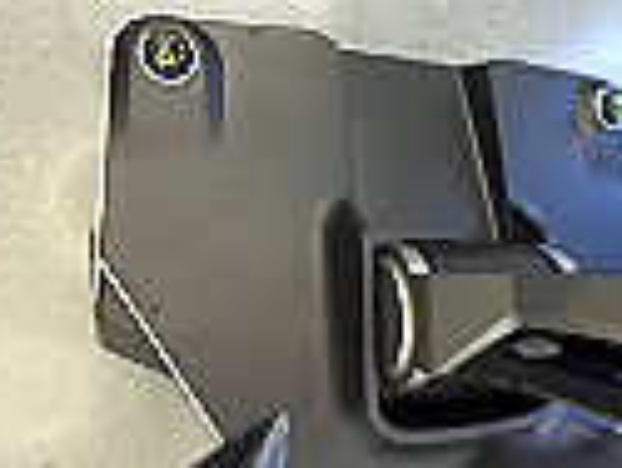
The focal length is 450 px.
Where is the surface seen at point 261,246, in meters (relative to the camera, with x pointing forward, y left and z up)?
(0.421, 0.045, -0.012)

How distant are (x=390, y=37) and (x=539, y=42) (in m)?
0.350

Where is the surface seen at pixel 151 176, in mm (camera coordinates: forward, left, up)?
(417, 141, 51)

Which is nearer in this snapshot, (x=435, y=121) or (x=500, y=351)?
(x=500, y=351)

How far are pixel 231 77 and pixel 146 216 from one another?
0.521ft

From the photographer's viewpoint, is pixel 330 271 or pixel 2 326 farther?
pixel 2 326

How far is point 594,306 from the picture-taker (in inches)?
8.92

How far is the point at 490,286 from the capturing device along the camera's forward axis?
29.4 cm

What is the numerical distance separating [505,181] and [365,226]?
0.715ft

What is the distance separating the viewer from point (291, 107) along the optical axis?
0.459 meters

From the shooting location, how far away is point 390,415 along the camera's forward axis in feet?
1.333

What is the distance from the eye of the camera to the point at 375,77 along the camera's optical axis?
548 millimetres

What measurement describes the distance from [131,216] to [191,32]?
186 millimetres

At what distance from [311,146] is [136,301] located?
213mm

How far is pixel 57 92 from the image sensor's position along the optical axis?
697 millimetres

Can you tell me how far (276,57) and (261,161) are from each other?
0.116m

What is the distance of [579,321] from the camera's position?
23.4 cm

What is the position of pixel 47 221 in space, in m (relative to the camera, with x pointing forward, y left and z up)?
(0.684, 0.378, 0.018)

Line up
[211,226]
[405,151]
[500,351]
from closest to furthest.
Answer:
[500,351] < [211,226] < [405,151]

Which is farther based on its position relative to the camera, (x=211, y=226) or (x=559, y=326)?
(x=211, y=226)

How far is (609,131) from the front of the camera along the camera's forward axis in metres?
0.573

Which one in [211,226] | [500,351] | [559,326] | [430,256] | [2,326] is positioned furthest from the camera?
[2,326]

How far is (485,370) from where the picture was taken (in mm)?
311
